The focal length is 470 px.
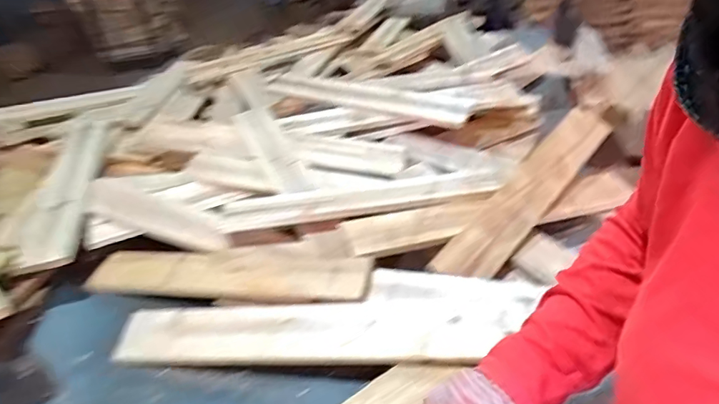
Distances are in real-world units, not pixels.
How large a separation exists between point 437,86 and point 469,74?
0.275 ft

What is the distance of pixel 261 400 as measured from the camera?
60.1 cm

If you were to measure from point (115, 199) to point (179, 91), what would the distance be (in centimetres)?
53.5

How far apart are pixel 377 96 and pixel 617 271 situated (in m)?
0.741

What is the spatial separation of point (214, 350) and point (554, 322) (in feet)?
1.422

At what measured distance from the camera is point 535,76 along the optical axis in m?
1.277

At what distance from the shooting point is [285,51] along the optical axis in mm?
1420

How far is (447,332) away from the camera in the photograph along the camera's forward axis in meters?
0.567

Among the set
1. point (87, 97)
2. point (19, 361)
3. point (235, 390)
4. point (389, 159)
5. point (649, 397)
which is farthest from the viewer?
point (87, 97)

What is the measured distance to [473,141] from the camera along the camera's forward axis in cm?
99.7

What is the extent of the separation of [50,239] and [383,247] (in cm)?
57.0

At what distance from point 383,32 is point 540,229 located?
102.9 cm

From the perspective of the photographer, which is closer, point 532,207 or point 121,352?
point 121,352

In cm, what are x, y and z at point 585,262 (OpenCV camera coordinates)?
(20.2, 5.3, 42.2)

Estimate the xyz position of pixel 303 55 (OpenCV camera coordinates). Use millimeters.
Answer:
(-168, -438, 1401)

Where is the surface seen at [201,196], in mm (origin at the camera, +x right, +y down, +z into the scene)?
(-305, -10, 901)

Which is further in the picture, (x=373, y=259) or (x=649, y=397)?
(x=373, y=259)

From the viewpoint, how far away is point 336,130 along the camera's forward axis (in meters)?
0.995

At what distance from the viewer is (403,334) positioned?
1.881ft

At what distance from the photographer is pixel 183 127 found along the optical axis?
0.989 m

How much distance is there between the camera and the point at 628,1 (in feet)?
7.450

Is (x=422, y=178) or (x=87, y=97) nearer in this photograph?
(x=422, y=178)

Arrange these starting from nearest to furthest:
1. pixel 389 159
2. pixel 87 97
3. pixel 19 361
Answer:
pixel 19 361 < pixel 389 159 < pixel 87 97
